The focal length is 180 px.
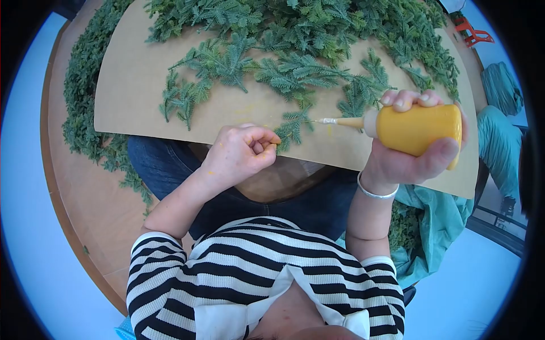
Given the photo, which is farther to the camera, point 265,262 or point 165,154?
point 165,154

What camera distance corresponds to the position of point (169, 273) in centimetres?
15.4

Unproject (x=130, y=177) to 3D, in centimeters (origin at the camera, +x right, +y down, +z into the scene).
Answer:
(-45.9, 1.3, 46.0)

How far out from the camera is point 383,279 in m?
0.18

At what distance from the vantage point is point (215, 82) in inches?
9.72

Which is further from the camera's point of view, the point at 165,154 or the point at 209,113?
the point at 165,154

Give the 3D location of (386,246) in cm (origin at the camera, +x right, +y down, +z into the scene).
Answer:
(22.5, 13.5, 24.7)

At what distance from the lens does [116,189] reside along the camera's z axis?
0.49 m

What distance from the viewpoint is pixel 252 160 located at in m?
0.22

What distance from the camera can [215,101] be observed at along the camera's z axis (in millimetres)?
257

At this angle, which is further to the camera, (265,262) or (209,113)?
(209,113)

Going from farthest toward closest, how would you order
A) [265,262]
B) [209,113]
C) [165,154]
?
1. [165,154]
2. [209,113]
3. [265,262]

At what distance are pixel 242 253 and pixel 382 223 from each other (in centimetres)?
22.0

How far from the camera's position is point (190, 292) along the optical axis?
146mm

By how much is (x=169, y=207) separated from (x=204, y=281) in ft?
0.45

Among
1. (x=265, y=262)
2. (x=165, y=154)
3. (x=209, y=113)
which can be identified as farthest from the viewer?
(x=165, y=154)

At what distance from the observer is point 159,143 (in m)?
0.33

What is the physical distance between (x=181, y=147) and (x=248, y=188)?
23.7cm

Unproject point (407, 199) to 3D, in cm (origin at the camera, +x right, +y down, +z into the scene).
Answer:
(53.0, 9.3, 48.6)

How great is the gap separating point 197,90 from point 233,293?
28.1 centimetres

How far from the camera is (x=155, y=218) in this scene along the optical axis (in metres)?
0.25

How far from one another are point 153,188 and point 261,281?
318 millimetres

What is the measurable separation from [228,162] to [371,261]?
0.27 meters
